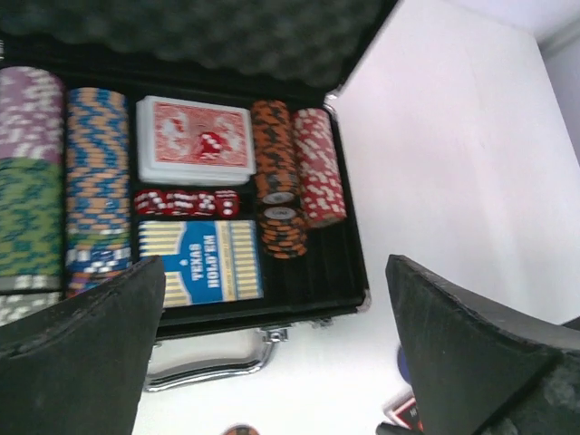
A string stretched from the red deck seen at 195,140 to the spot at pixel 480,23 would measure 59.3 cm.
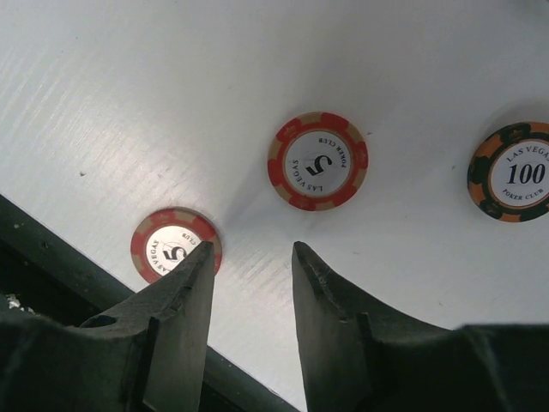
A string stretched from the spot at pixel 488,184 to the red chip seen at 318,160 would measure 6.8 cm.
